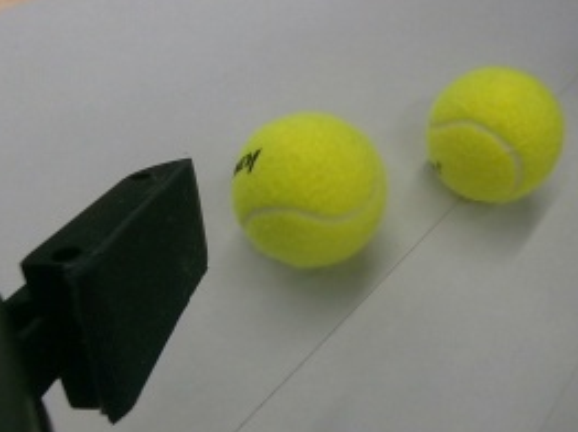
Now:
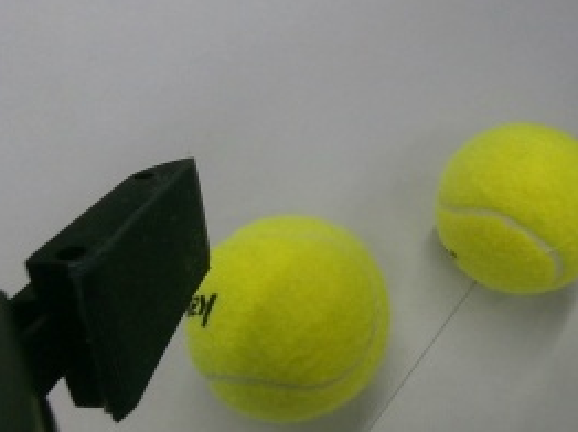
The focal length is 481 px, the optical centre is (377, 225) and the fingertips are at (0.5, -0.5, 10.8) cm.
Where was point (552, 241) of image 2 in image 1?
[511, 142]
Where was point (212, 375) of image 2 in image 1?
[252, 210]
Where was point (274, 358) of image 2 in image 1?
[300, 189]
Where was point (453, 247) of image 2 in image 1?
[438, 158]
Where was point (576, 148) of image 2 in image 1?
[533, 81]
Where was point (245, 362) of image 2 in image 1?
[279, 192]
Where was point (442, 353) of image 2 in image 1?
[428, 250]
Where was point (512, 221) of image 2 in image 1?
[482, 127]
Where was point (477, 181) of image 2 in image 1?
[457, 101]
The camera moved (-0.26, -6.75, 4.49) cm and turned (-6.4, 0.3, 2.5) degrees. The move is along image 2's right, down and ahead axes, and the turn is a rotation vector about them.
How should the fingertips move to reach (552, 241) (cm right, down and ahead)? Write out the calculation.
In image 1: (511, 142)
Lens distortion: small
With the camera's turn undone = (511, 142) rotated by (6.4, -0.3, -2.5) degrees = (507, 80)
Disparity in y = 80 − 241 = -161 px
Pixels from centre = 80 − 225 = -145 px
Depth = (focal length × move down − pixels from centre × move ahead) ÷ disparity = (481 × (-6.75) − (-145) × 4.49) ÷ (-161) = (-3246.75 − (-651.05)) ÷ (-161) = -2595.7 ÷ (-161) = 16.1 cm
Right of the camera = (x − centre x) × depth ÷ focal length = (552 − 377) × 16.1 ÷ 481 = 5.9 cm
Down from the camera = (y − centre y) × depth ÷ focal length = (241 − 225) × 16.1 ÷ 481 = 0.5 cm
Offset = (right, down, depth) − fingertips = (5.9, 0.5, 16.1) − (0.5, -0.5, 10.8) = (5.4, 1.0, 5.3) cm
Is that point where the fingertips would close? no
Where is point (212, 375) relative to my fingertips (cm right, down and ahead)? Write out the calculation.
In image 1: (252, 210)
Lens distortion: small
With the camera's turn undone = (252, 210) rotated by (6.4, -0.3, -2.5) degrees = (246, 161)
Disparity in y = 161 − 375 = -214 px
Pixels from centre = 161 − 225 = -64 px
Depth = (focal length × move down − pixels from centre × move ahead) ÷ disparity = (481 × (-6.75) − (-64) × 4.49) ÷ (-214) = (-3246.75 − (-287.36)) ÷ (-214) = -2959.39 ÷ (-214) = 13.8 cm
Right of the camera = (x − centre x) × depth ÷ focal length = (212 − 377) × 13.8 ÷ 481 = -4.7 cm
Down from the camera = (y − centre y) × depth ÷ focal length = (375 − 225) × 13.8 ÷ 481 = 4.3 cm
Offset = (right, down, depth) − fingertips = (-4.7, 4.3, 13.8) − (0.5, -0.5, 10.8) = (-5.2, 4.8, 3.0) cm
Is that point where the fingertips would close? no
